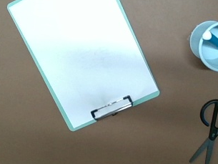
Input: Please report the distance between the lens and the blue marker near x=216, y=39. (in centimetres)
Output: 48.3
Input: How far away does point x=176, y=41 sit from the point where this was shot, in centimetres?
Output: 57.2
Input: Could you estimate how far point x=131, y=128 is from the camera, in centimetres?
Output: 62.4
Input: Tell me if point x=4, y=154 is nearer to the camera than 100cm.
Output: yes
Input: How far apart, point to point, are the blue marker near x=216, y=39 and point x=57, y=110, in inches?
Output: 14.6
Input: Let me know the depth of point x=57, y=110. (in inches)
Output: 24.9
